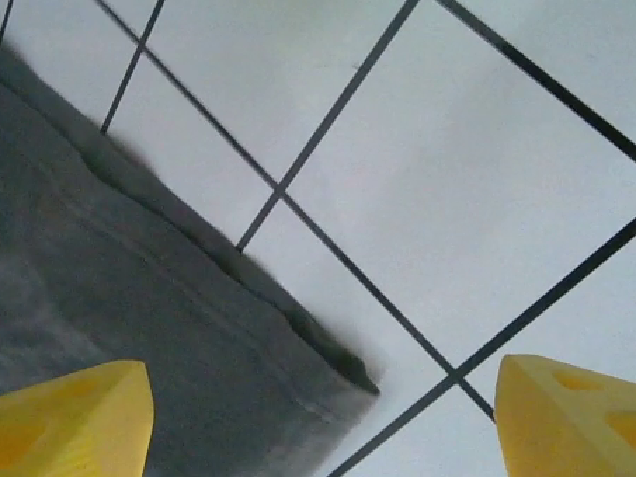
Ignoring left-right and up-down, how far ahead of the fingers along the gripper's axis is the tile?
97 mm

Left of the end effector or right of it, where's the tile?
right

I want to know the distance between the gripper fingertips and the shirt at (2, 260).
299 mm

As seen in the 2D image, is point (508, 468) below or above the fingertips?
below

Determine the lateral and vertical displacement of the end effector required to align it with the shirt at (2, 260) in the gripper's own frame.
left: 186 mm and down: 115 mm

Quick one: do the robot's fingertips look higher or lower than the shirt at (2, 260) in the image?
lower

